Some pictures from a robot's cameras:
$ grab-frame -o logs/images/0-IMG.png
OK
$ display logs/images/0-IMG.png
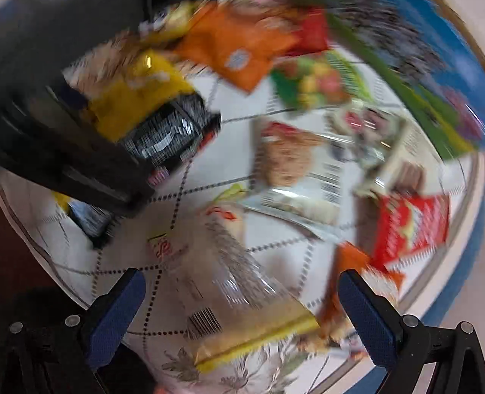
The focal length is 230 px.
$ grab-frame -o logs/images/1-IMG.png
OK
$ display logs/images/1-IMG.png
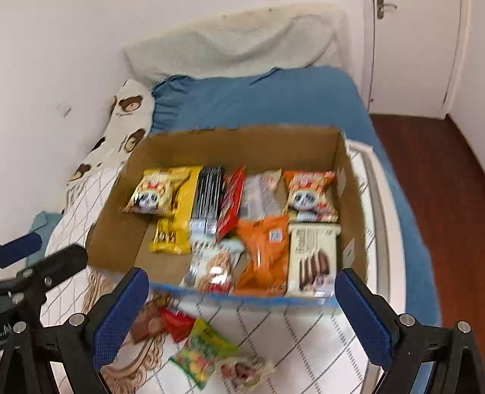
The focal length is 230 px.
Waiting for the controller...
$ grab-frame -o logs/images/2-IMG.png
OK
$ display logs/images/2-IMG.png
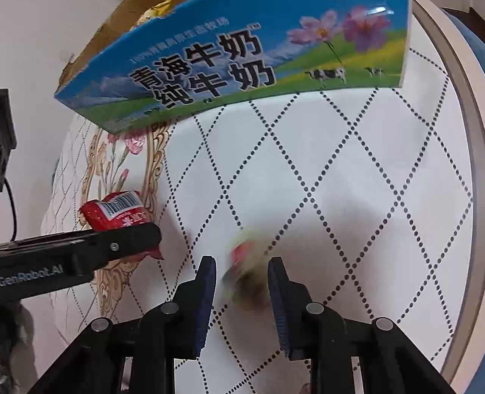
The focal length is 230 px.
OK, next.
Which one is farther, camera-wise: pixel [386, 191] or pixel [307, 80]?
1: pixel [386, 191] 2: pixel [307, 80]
2
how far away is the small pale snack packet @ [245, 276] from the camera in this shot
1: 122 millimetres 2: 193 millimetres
2
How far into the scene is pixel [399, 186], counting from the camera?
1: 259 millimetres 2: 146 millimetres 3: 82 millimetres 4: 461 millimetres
2
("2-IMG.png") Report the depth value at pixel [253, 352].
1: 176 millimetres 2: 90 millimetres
1
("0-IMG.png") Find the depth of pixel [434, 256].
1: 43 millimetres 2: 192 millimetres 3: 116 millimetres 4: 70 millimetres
2
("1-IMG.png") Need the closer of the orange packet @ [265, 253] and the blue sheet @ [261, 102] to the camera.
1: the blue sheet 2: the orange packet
2
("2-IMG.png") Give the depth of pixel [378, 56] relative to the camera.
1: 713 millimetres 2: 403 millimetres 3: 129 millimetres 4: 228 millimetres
3
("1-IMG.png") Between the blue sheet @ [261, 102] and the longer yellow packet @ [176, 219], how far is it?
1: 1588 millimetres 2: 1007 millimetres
2
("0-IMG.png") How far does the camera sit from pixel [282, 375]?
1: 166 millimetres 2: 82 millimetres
1
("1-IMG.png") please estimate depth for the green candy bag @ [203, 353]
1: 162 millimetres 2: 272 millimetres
2
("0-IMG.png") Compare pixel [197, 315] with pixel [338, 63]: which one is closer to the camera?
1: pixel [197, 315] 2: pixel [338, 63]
1
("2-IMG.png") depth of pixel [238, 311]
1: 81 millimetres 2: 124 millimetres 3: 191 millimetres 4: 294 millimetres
3
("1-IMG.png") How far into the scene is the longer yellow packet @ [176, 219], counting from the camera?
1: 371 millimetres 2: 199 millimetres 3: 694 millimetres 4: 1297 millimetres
1
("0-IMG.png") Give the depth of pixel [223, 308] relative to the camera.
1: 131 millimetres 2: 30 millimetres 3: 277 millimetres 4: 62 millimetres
1
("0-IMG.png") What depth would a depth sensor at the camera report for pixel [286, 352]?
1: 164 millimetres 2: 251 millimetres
1
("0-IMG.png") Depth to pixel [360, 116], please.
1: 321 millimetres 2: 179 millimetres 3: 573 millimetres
2
